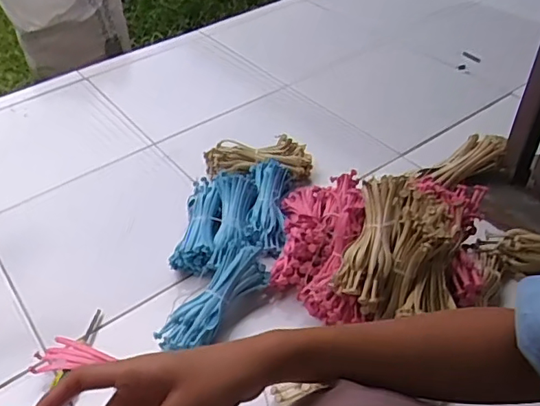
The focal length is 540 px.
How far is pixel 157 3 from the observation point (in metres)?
2.070

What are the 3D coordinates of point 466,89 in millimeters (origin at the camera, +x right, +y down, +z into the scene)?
(602, -349, 1650)

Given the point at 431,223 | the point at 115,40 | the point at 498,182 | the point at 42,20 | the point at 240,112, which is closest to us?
the point at 431,223

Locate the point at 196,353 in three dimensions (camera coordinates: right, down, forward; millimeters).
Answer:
(-46, 94, 337)

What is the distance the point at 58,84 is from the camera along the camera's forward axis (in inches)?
53.70

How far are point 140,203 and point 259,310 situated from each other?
500 mm

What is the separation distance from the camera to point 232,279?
2.749 feet

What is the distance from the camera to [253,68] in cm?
158.0

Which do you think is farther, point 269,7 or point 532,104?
point 269,7

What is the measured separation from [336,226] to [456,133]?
486 millimetres

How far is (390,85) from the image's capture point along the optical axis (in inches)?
60.91

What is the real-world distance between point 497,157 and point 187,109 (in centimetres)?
89.4

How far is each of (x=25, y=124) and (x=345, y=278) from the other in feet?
3.160

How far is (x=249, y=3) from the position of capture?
2247mm

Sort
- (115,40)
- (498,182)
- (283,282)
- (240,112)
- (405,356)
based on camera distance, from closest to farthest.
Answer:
(405,356)
(283,282)
(498,182)
(240,112)
(115,40)

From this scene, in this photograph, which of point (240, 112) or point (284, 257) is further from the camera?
point (240, 112)

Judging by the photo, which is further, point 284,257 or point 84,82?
point 84,82

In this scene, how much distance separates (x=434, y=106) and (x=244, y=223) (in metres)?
0.965

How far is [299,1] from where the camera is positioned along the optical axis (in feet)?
5.326

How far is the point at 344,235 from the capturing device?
80.2 centimetres

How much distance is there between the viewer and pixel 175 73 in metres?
1.506

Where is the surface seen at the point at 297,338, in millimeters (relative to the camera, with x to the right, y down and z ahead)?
(18, 88, 351)

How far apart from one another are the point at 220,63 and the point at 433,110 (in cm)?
67.0
